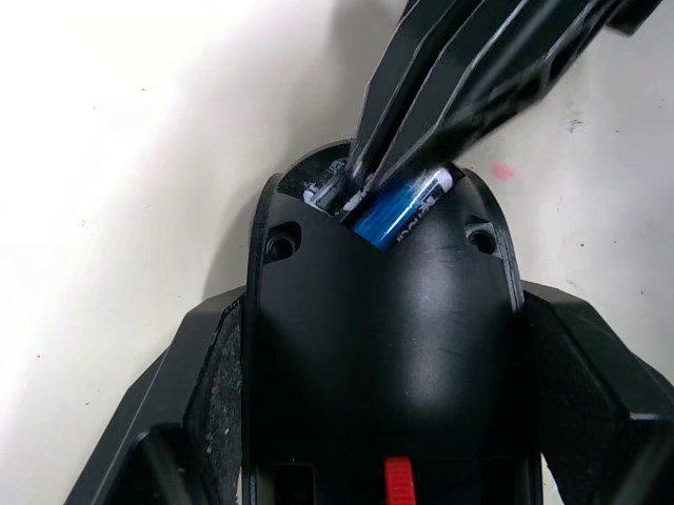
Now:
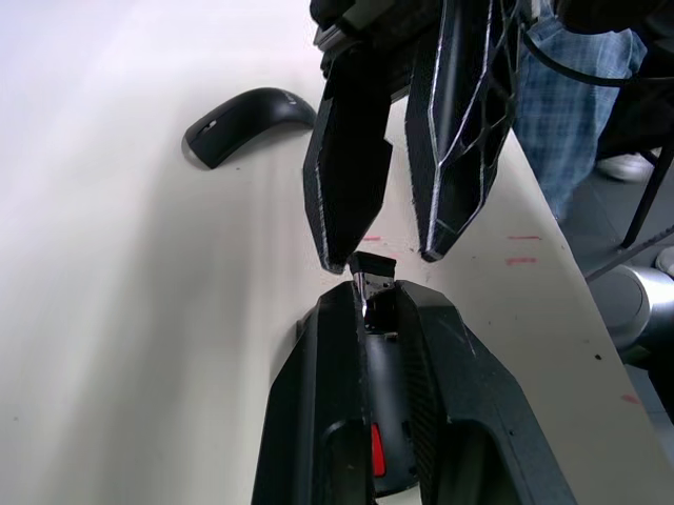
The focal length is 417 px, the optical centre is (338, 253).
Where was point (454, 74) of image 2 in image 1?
moved
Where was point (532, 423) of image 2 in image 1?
on the gripper
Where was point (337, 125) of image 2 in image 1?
moved
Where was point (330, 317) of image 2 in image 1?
on the gripper
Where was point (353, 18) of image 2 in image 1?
moved
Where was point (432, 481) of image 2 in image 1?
on the gripper
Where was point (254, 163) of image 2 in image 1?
out of view
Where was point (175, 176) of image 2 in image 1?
out of view
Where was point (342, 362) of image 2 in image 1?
on the gripper
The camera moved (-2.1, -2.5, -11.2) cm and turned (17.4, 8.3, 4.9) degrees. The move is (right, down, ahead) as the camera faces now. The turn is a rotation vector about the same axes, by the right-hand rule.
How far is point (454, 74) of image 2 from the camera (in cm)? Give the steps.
Match in image 1: it moved, so can't triangulate
Estimated depth ≈ 9.1 cm
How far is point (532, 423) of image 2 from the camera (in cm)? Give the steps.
Match in image 1: it moves with the camera, so can't triangulate
Estimated depth ≈ 6.2 cm
